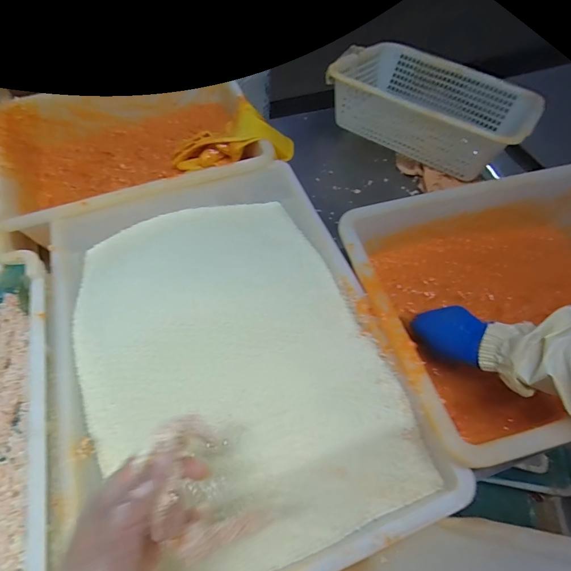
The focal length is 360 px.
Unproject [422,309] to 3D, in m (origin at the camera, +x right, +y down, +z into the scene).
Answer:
(0.229, 0.040, 0.600)

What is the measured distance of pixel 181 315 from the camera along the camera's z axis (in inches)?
19.15

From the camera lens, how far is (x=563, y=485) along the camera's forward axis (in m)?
1.092

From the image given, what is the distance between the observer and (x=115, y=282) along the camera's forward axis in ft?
1.895

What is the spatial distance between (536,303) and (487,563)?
1.698 ft

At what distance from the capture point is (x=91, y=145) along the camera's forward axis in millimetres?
842

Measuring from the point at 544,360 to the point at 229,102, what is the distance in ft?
2.751

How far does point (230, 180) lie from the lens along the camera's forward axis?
2.218ft

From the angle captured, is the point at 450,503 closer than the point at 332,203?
Yes

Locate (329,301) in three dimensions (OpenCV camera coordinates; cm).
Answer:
(6.6, 2.3, 53.6)

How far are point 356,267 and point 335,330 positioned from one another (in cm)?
9.9

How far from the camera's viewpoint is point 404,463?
0.426 m

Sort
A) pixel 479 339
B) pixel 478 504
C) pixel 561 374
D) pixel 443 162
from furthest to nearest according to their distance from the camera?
pixel 478 504 > pixel 443 162 > pixel 479 339 > pixel 561 374

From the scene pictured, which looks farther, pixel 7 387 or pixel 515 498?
pixel 515 498

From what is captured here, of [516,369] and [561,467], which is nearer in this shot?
[516,369]

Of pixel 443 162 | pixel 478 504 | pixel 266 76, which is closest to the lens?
pixel 443 162

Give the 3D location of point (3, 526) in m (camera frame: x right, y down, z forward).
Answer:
(-0.282, 0.240, 0.357)

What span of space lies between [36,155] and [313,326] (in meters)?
0.787

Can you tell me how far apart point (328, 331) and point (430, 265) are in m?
0.265

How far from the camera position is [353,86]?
2.694 feet

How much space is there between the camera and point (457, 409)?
51.7 centimetres

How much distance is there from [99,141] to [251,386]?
0.709 meters

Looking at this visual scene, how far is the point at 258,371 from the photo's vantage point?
488 millimetres
